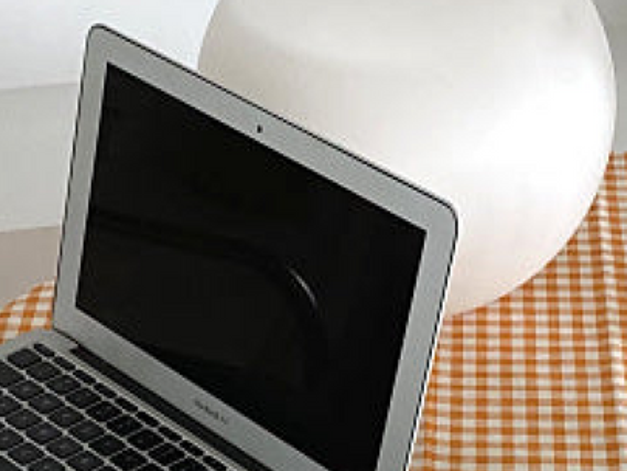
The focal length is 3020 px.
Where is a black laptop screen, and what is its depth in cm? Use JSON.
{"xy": [248, 275], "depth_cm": 163.1}
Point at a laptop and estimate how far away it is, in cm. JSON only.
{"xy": [164, 402], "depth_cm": 169.1}
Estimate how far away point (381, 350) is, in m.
1.564
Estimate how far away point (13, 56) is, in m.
2.316
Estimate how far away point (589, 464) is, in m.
1.625
